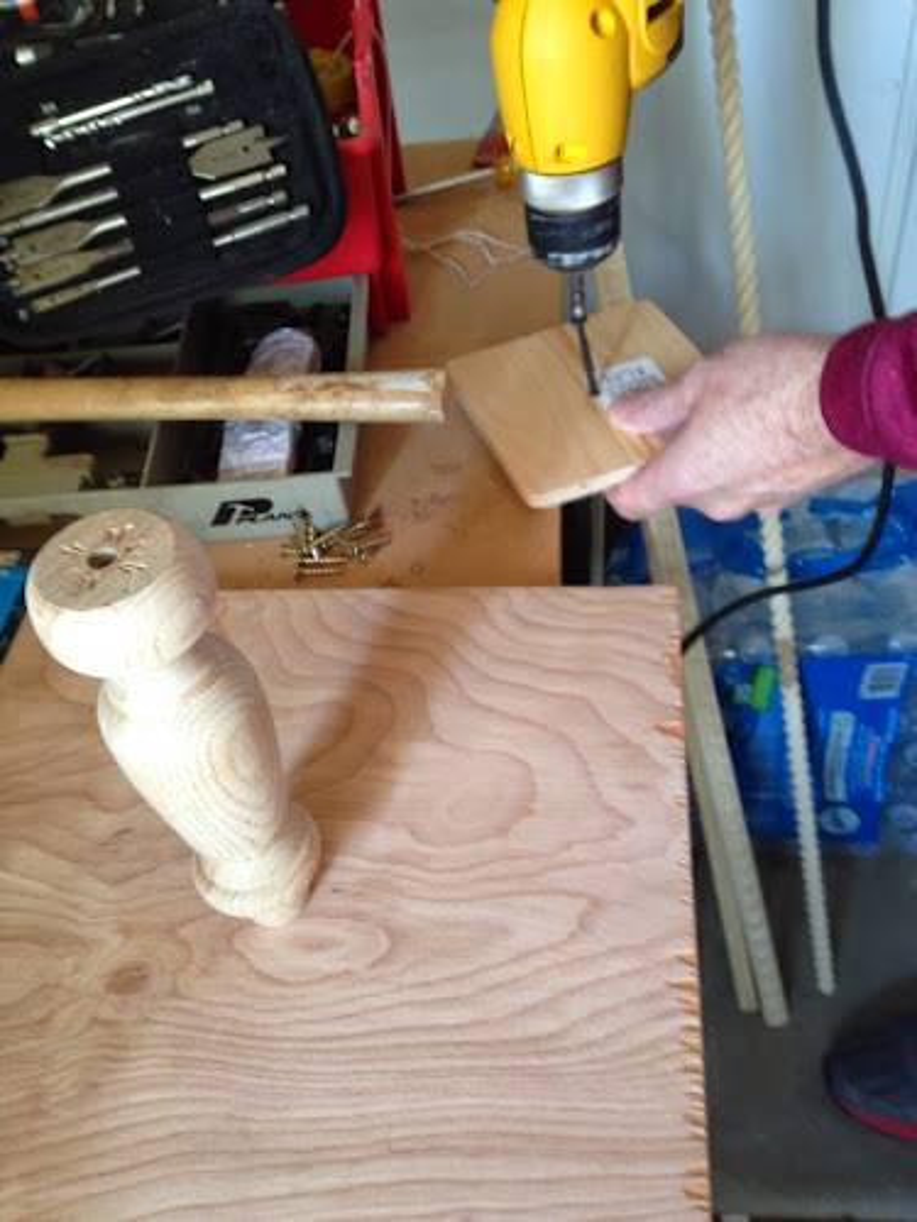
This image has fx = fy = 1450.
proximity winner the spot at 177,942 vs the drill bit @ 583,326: spot at 177,942
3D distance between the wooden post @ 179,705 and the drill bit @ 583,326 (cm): 43
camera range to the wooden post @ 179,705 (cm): 68
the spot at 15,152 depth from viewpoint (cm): 93
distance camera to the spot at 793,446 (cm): 89
